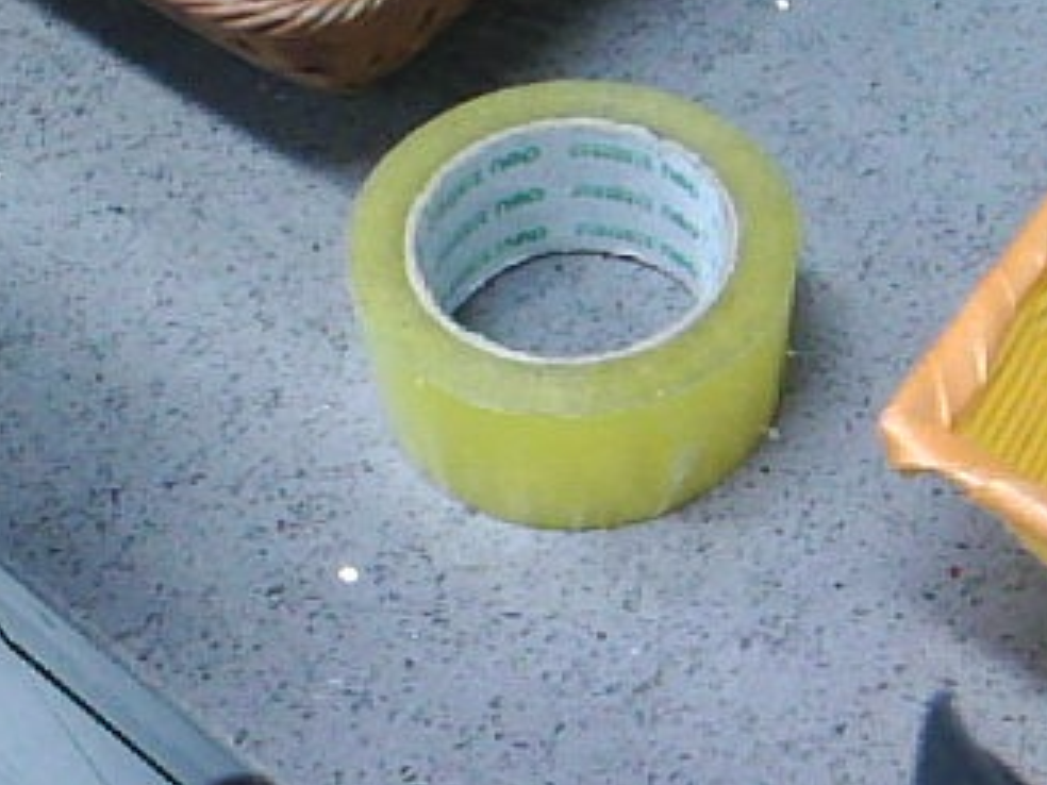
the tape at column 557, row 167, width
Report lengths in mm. 101
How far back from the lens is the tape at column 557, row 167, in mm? 416
